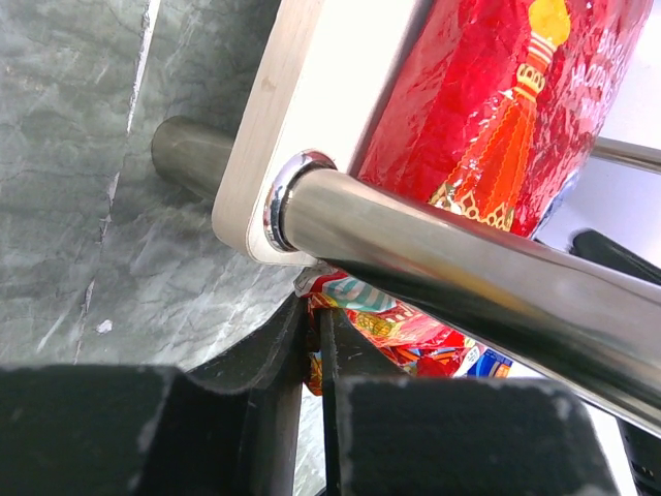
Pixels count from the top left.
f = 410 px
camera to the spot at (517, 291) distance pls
7.9 centimetres
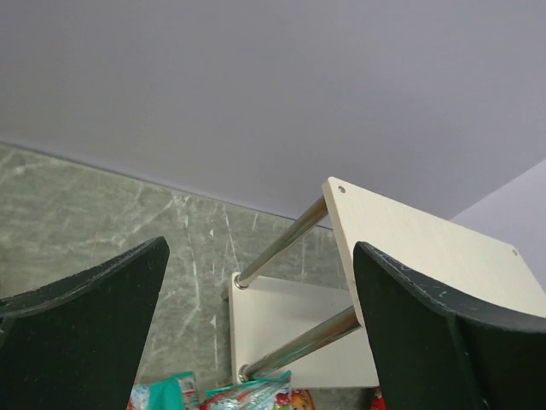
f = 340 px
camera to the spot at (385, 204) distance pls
47.9 centimetres
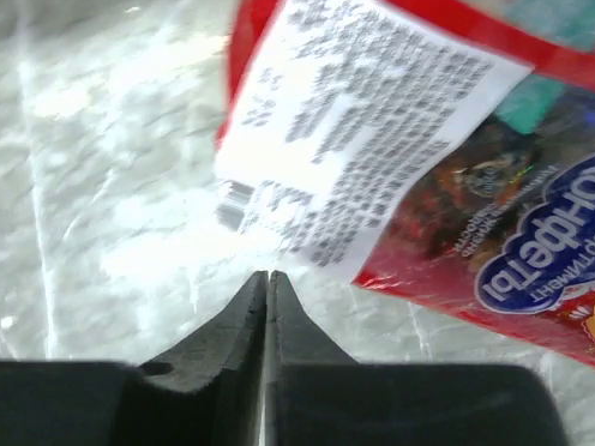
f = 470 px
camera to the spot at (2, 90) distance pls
20.1 centimetres
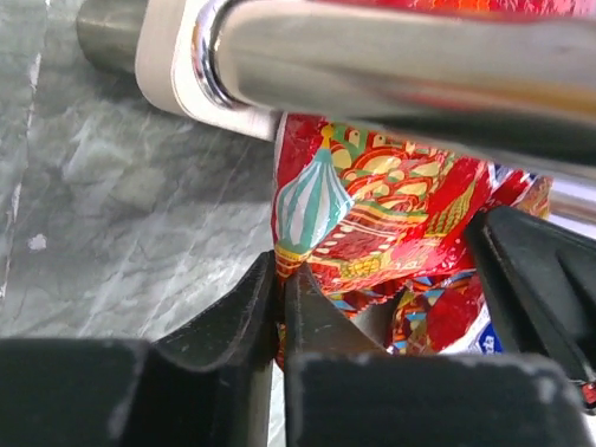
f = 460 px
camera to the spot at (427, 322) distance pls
34.6 centimetres
